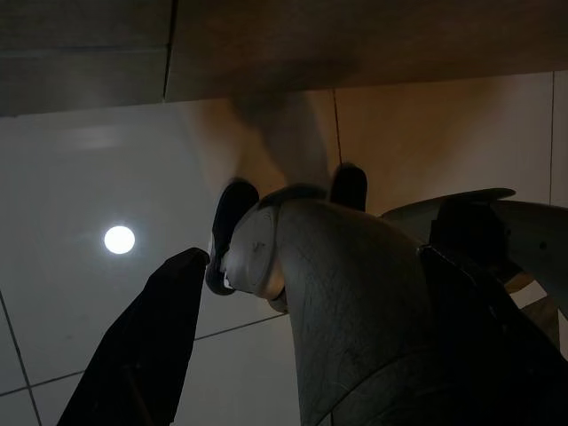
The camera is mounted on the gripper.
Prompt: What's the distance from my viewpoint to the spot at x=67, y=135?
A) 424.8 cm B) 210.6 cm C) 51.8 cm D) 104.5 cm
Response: C

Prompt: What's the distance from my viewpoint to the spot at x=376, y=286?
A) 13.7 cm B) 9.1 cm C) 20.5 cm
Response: A

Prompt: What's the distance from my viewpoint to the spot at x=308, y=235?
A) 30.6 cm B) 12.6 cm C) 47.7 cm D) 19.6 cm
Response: D

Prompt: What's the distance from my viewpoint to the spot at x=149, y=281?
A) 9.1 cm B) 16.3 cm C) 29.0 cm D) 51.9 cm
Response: A

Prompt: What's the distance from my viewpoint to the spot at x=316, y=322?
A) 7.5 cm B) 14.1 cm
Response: B

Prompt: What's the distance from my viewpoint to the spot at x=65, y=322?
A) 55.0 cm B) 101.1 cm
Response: A

